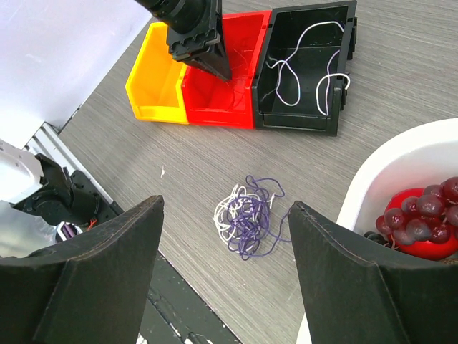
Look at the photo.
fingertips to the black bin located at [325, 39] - 15.6 inches
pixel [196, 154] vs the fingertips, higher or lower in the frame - higher
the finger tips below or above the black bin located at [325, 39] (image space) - below
